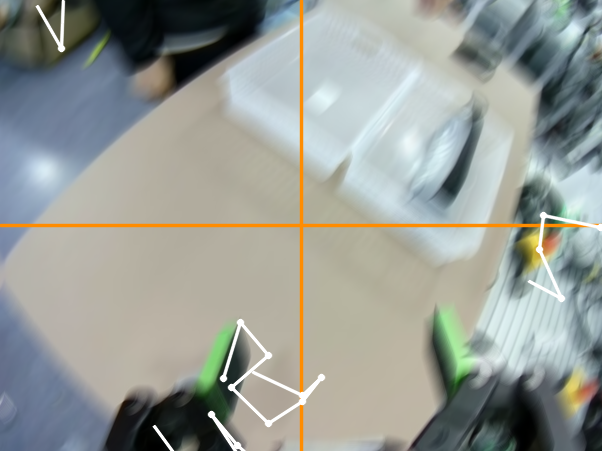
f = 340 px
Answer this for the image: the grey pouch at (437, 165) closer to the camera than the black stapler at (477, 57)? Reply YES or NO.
YES
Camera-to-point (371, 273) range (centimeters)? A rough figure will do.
46 cm
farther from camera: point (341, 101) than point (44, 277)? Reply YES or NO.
YES
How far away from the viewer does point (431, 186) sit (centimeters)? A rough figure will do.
46 cm
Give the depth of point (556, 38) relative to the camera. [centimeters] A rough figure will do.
152 cm
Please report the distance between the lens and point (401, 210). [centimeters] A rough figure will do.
45 cm
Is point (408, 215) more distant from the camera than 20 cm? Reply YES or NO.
YES
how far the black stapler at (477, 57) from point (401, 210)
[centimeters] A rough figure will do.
61 cm
